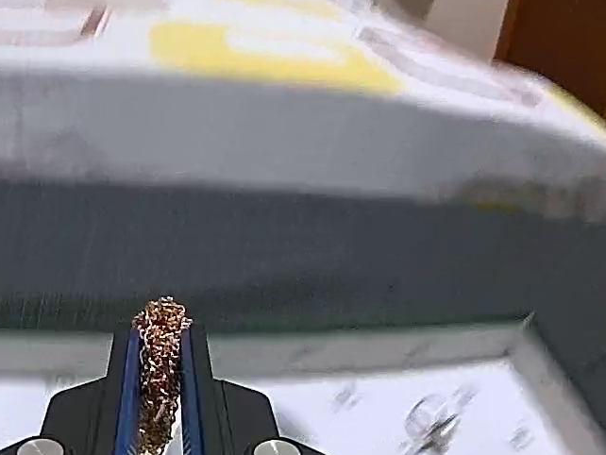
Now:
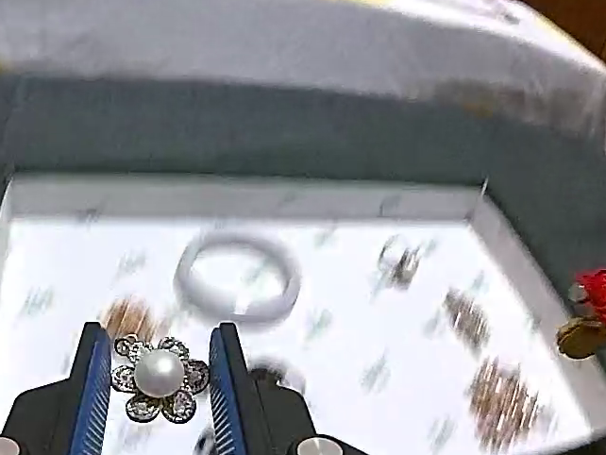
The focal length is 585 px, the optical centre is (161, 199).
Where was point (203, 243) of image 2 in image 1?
hidden
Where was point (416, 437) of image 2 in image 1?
out of view
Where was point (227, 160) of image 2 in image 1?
[227, 289]
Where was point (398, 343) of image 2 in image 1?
out of view
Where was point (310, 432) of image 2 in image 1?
on the gripper
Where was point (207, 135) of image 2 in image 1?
[203, 257]
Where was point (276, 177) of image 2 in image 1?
[286, 329]
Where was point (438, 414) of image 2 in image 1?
out of view
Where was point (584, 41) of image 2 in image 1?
[584, 104]
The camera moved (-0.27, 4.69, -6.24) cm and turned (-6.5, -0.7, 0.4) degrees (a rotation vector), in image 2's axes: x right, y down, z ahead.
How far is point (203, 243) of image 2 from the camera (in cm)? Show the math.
Match in image 1: hidden, so can't triangulate
Depth by eye ~ 33.7 cm
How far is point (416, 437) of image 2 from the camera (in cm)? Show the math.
Match in image 1: out of view, so can't triangulate
Depth by eye ~ 24.5 cm
